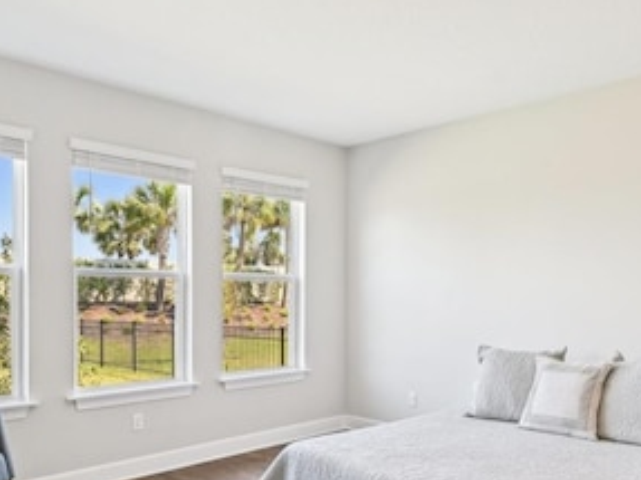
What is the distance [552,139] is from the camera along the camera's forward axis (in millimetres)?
4028

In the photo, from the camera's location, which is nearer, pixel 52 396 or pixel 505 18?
pixel 505 18

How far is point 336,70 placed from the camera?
3.67 m

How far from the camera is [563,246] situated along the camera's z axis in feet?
12.8

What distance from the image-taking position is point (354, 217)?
5.37 m

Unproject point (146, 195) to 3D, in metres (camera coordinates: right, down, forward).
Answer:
(-1.16, -0.28, 4.26)

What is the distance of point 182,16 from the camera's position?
3081mm

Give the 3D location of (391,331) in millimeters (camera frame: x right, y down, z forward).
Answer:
(614, 782, 4958)

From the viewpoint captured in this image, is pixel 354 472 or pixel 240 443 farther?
pixel 240 443

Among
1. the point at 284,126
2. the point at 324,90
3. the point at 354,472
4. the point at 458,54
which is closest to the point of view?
the point at 354,472

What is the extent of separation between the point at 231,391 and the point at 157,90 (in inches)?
85.2

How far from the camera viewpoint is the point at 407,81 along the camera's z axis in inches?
150

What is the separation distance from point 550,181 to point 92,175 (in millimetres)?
2979

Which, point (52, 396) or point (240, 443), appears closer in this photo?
point (52, 396)

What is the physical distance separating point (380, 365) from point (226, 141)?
2.17 m

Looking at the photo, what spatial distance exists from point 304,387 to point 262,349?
0.51m

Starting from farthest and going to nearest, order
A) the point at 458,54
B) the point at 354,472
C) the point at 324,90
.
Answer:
1. the point at 324,90
2. the point at 458,54
3. the point at 354,472

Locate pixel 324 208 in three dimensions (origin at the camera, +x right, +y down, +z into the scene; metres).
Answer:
(0.06, -0.25, 5.28)

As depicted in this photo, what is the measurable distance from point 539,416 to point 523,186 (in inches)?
66.8

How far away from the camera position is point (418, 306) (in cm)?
477

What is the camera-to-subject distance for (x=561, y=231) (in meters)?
3.92

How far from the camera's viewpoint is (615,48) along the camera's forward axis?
322cm

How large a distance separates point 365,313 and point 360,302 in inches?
4.4
